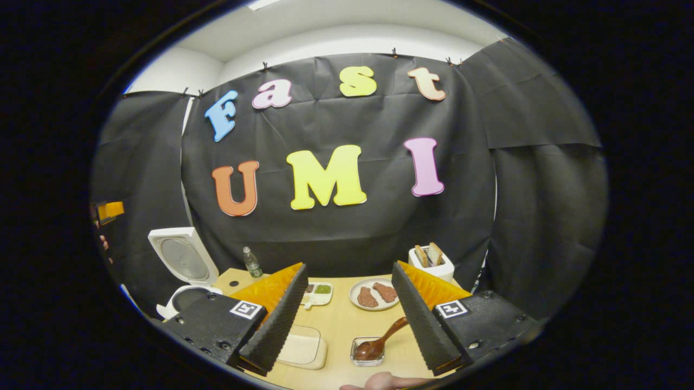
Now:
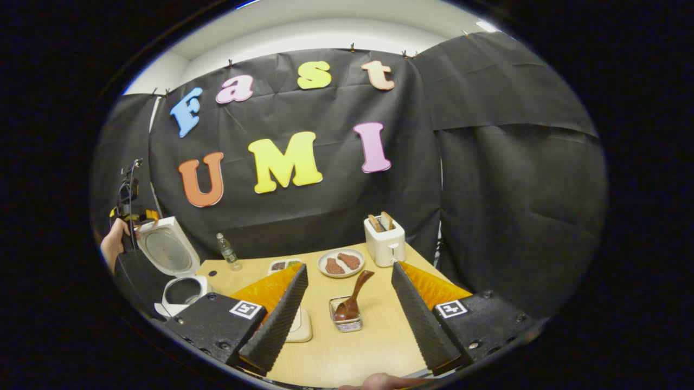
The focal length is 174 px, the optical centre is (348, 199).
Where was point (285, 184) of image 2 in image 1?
[324, 202]
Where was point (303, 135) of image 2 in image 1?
[347, 148]
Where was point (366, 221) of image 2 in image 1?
[412, 251]
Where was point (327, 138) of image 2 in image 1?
[373, 153]
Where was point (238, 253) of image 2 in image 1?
[265, 269]
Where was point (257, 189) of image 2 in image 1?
[293, 205]
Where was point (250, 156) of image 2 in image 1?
[287, 168]
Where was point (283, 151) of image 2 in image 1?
[324, 166]
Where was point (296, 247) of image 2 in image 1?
[330, 271]
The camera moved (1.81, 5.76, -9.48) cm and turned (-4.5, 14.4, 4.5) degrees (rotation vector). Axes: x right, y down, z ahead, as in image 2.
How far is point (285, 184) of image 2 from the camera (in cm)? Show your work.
Match in image 1: (324, 202)
Lens distortion: small
Without the rotation = (324, 202) rotated by (4.5, -14.4, -4.5) degrees = (277, 192)
Parallax in x = 277 - 285 = -8 px, too small to triangulate
Estimated depth ~ 85.4 cm
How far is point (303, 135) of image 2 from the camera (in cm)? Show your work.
Match in image 1: (347, 148)
Lens distortion: too large to triangulate
Estimated depth ~ 84.2 cm
